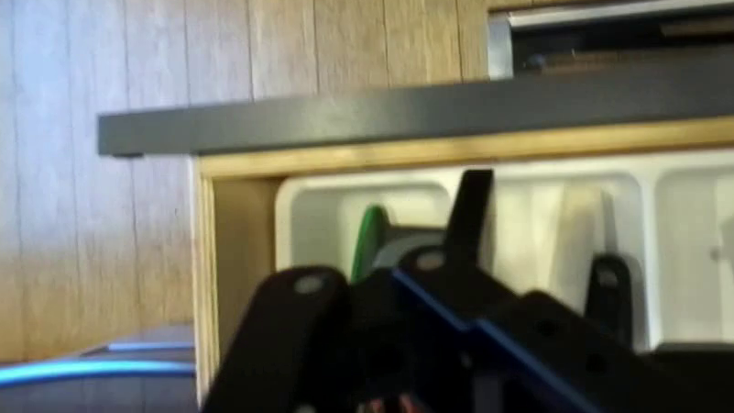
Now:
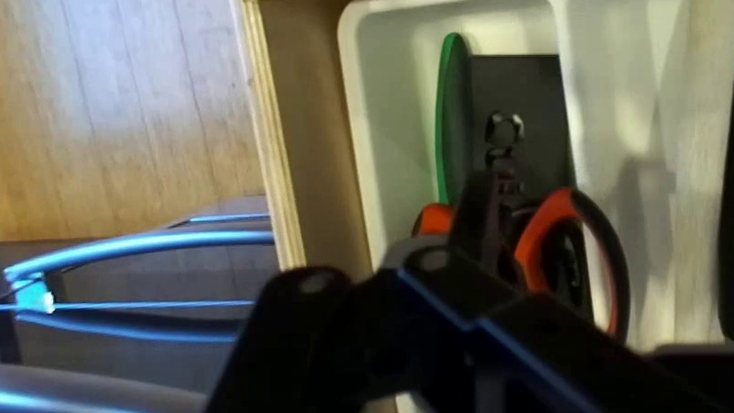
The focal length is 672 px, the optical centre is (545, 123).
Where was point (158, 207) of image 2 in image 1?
[75, 332]
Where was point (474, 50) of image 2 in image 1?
[390, 220]
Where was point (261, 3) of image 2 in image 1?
[215, 181]
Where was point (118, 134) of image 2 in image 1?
[47, 254]
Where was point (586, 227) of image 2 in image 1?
hidden
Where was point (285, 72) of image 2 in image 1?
[228, 234]
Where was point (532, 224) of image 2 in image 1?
hidden
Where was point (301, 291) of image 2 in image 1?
on the gripper
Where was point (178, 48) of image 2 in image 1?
[126, 171]
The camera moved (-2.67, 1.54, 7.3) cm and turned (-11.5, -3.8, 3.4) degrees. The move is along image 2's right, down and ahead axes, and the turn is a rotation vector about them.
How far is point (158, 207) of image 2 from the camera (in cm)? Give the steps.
In image 1: (75, 332)
Lens distortion: small
Corrected for the turn = (75, 332) rotated by (11.5, 3.8, -3.4) degrees = (165, 209)
Shift in x = 165 - 158 = 7 px, too small to triangulate
Depth by eye ≈ 151.3 cm
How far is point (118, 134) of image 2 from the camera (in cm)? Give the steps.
In image 1: (47, 254)
Lens distortion: small
Corrected for the turn = (47, 254) rotated by (11.5, 3.8, -3.4) degrees = (127, 141)
Shift in x = 127 - 118 = 9 px, too small to triangulate
Depth by eye ≈ 151.0 cm
